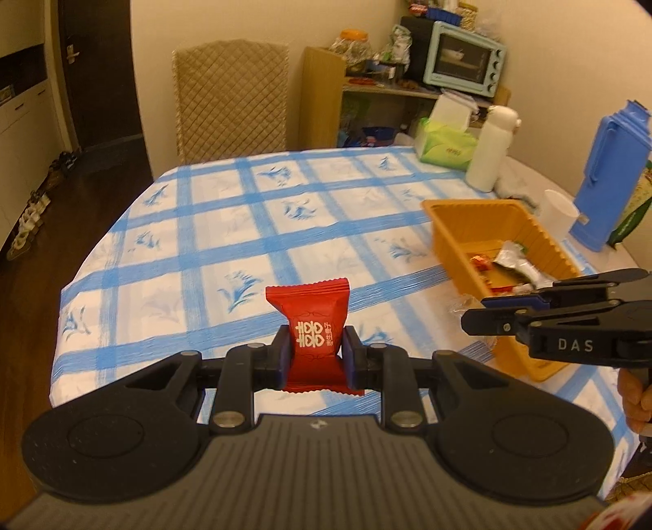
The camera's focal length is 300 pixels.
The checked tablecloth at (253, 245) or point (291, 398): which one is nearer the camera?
point (291, 398)

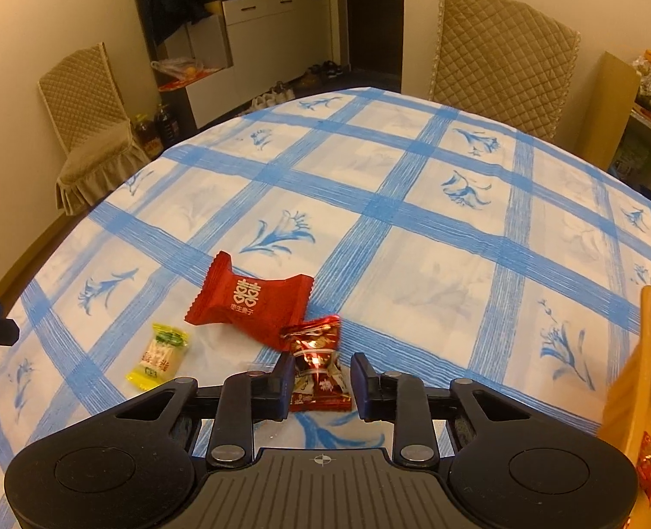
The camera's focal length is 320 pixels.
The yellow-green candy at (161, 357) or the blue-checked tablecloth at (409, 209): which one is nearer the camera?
yellow-green candy

